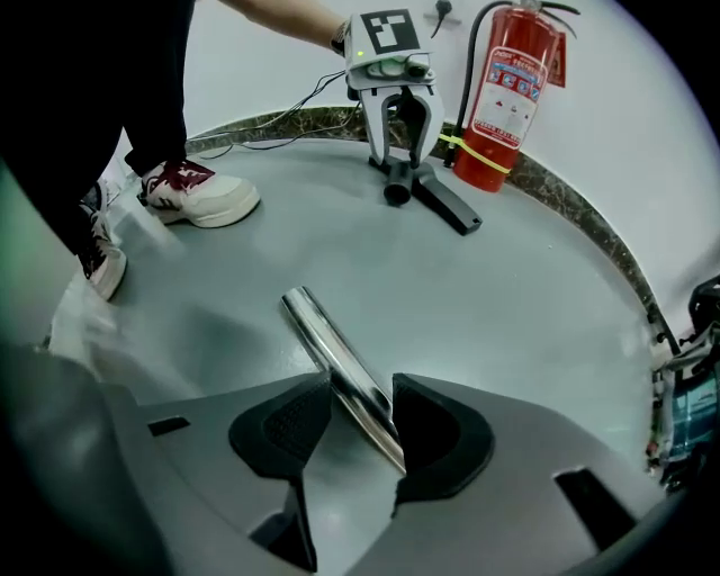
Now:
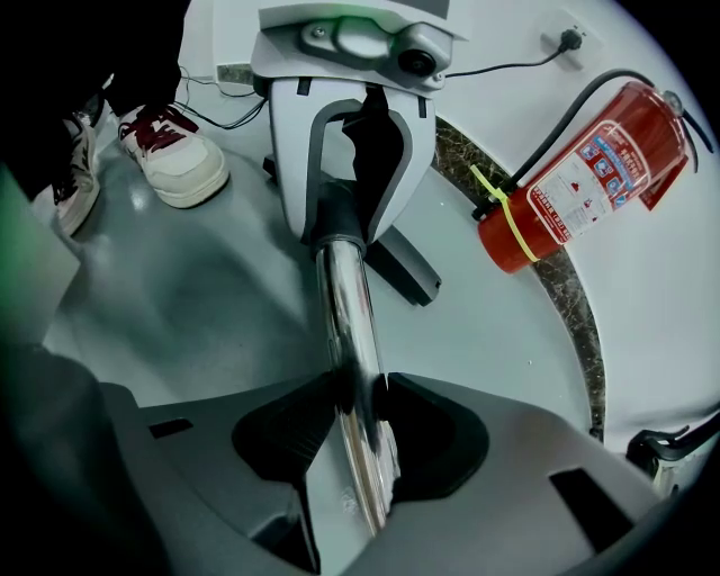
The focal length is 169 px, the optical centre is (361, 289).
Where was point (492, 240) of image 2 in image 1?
[468, 175]
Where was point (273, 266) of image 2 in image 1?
[328, 229]
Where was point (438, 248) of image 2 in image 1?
hidden
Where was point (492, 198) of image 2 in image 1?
[451, 145]
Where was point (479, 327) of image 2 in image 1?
[492, 228]
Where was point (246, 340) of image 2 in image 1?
[331, 277]
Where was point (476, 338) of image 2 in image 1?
[494, 235]
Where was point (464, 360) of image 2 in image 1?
[494, 250]
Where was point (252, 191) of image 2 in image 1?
[284, 199]
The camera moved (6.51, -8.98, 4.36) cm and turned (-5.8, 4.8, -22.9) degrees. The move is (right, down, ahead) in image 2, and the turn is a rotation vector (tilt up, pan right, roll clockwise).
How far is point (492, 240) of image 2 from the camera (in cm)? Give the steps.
Same point in image 1: (468, 175)
Lens distortion: too large to triangulate
Depth by eye: about 25.8 cm
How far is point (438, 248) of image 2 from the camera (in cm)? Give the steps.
Same point in image 1: hidden, so can't triangulate
Depth by eye: about 23.0 cm
